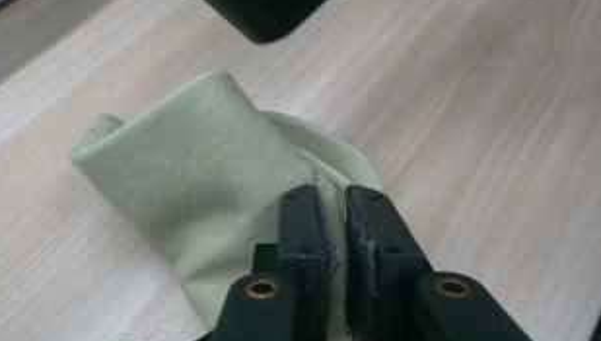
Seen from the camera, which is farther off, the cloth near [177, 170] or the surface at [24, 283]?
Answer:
The surface at [24, 283], it's more distant.
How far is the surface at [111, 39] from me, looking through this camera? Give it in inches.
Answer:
6.8 in or so.
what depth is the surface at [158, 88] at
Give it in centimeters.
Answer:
It's roughly 16.2 cm from the lens.
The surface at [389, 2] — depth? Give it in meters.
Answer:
Around 0.187 m.
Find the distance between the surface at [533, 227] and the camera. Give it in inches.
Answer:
Somewhere near 5.5 in.
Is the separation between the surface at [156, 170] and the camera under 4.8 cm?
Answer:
no
